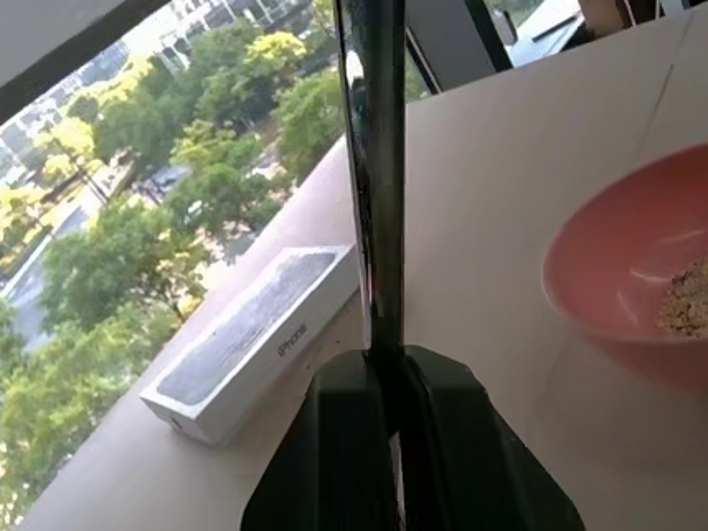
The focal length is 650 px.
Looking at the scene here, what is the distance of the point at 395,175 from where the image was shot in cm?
8.1

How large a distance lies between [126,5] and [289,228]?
0.296 m

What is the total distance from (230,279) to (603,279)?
0.386 meters

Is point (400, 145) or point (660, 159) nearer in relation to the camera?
point (400, 145)

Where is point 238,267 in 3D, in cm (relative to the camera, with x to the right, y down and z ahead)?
(-10.6, 0.2, 63.6)

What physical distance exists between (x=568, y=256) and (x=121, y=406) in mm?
384

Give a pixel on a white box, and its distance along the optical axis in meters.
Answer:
[256, 342], 0.437 meters

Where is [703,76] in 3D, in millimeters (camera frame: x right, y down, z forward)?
(221, -119, 448)

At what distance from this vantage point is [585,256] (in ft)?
1.015

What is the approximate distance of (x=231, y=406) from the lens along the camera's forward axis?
0.424 m

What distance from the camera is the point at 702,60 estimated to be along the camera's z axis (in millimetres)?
464

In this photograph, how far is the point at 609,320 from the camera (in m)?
0.285

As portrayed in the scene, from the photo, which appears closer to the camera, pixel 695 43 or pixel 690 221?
pixel 690 221

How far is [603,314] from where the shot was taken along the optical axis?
28.6cm

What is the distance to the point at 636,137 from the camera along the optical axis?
1.420 ft

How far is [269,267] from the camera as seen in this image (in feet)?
1.726

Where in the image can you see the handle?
[367,169]

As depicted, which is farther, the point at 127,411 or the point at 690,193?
the point at 127,411

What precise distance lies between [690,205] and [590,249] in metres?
0.051
